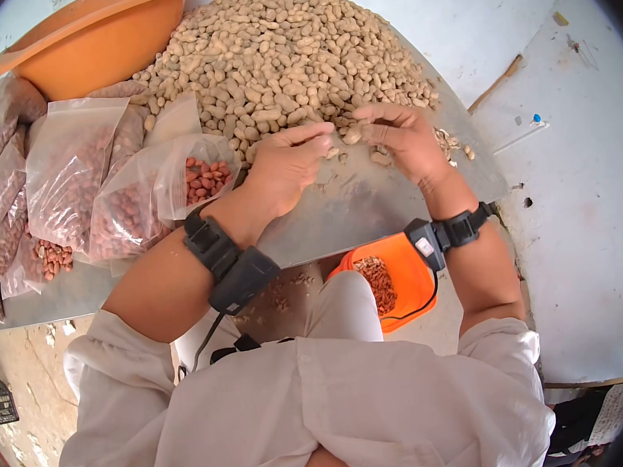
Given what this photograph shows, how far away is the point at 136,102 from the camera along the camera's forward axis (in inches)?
10.85

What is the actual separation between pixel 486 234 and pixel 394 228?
5.47 inches

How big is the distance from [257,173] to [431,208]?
211 millimetres

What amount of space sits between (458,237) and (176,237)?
0.304 m

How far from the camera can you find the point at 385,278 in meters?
1.047

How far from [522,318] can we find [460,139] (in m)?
0.397

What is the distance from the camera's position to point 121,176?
0.200m

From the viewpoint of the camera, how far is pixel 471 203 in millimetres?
247

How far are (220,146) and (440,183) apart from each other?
27.5 centimetres

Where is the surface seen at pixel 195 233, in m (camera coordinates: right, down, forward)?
(-0.107, 0.000, 0.210)

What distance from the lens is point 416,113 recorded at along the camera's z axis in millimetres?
242

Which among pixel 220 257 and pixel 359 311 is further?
pixel 359 311

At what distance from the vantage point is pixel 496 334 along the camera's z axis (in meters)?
0.201

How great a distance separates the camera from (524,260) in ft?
4.677

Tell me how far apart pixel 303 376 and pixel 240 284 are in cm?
10.7

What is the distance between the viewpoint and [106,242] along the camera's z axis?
0.214 meters

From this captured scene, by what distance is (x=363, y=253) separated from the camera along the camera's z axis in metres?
1.046

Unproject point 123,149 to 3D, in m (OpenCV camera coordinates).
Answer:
(-0.259, -0.119, 0.254)

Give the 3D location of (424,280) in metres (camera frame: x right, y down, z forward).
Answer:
(0.461, 0.190, 0.912)
